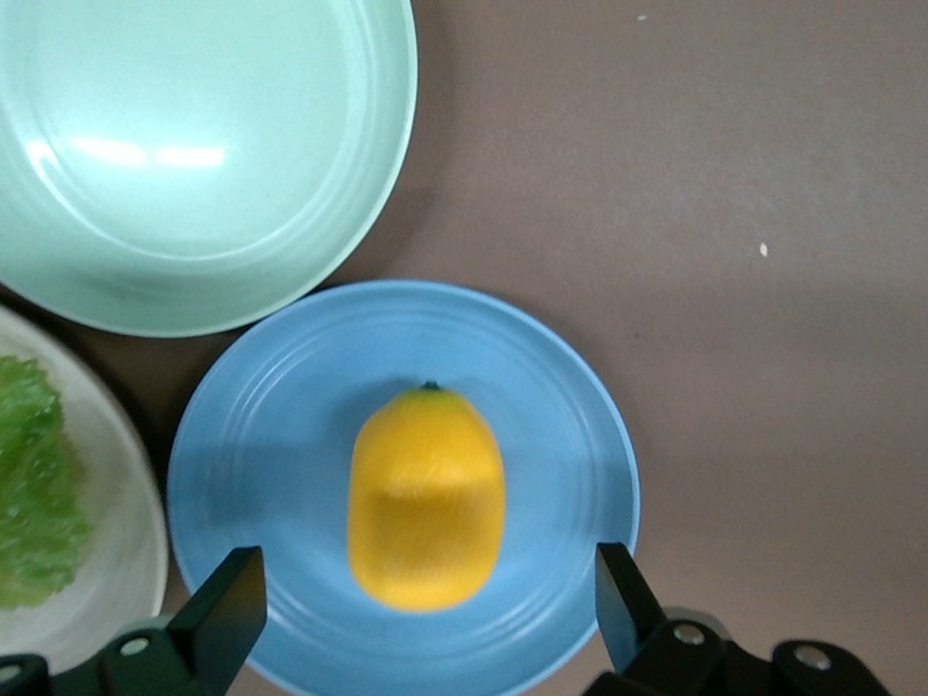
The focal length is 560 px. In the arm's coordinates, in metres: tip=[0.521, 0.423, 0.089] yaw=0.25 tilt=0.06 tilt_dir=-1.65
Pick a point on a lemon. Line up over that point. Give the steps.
Lemon: pixel (427, 499)
Spot straight below the gripper: (437, 508)
Offset right in the image ≈ -0.003 m
Offset up in the image ≈ 0.003 m
Image right, in the arm's axes = (cos(yaw), sin(yaw)) = (cos(0.25), sin(0.25)) = (0.969, 0.247)
Image up, in the arm's axes = (-sin(yaw), cos(yaw)) = (-0.247, 0.969)
Move = offset right · image right + offset up · image up = -0.003 · (0.969, 0.247) + 0.003 · (-0.247, 0.969) = (-0.004, 0.002) m
Target = tip + move = (0.521, 0.423) + (-0.004, 0.002) = (0.517, 0.425) m
Distance to move = √((-0.004)² + 0.002²) = 0.004 m
Already lined up (within 0.02 m)? 0.004 < 0.02, so yes
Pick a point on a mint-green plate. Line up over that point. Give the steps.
Mint-green plate: pixel (200, 152)
Spot straight below the gripper: (437, 508)
Offset right in the image ≈ -0.093 m
Offset up in the image ≈ 0.128 m
Image right, in the arm's axes = (cos(yaw), sin(yaw)) = (cos(0.25), sin(0.25)) = (0.969, 0.247)
Image up, in the arm's axes = (-sin(yaw), cos(yaw)) = (-0.247, 0.969)
Move = offset right · image right + offset up · image up = -0.093 · (0.969, 0.247) + 0.128 · (-0.247, 0.969) = (-0.122, 0.101) m
Target = tip + move = (0.521, 0.423) + (-0.122, 0.101) = (0.399, 0.524) m
Distance to move = √((-0.122)² + 0.101²) = 0.158 m
Already lined up (within 0.02 m)? 0.158 ≥ 0.02, so no
